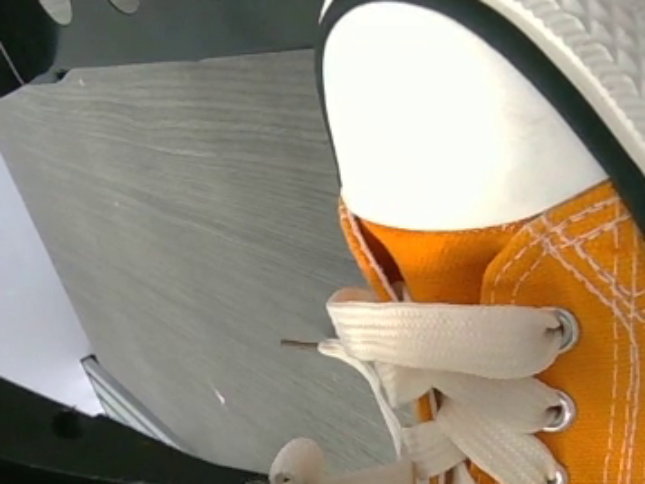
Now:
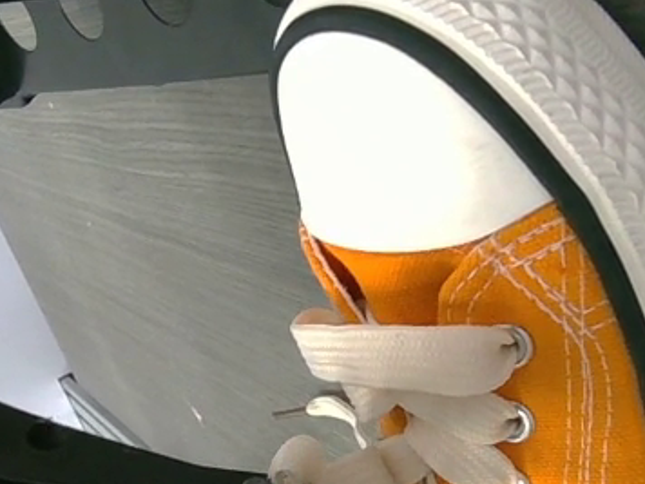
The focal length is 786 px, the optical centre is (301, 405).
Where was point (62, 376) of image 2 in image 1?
[84, 357]
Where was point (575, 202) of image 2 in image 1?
[631, 180]
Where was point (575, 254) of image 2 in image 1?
[628, 234]
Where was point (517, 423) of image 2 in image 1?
[557, 411]
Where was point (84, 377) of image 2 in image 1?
[106, 359]
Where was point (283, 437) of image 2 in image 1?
[308, 421]
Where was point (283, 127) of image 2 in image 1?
[324, 104]
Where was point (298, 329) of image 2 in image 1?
[334, 306]
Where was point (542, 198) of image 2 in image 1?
[597, 175]
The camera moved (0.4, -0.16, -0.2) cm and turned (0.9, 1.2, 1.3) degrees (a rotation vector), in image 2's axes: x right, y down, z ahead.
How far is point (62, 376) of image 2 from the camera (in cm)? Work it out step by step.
Match in image 1: (84, 357)
Lens distortion: small
Corrected for the turn = (84, 357) rotated by (-0.9, -1.2, -1.3) degrees = (65, 374)
Parallax in x = 65 - 62 = 3 px, too small to triangulate
Depth by eye ≈ 84.0 cm
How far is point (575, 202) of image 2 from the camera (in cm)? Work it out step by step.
Match in image 1: (631, 180)
Lens distortion: small
Corrected for the turn = (631, 180) rotated by (-0.9, -1.2, -1.3) degrees = (605, 188)
Parallax in x = 605 - 575 = 30 px
Pixels from centre = 605 - 301 = 304 px
Depth = (focal length * move right - pixels from centre * move ahead) / parallax = (786 * 0.4 - 304 * (-0.2)) / 30 = (314.4 - (-60.8)) / 30 = 375.2 / 30 = 12.5 cm
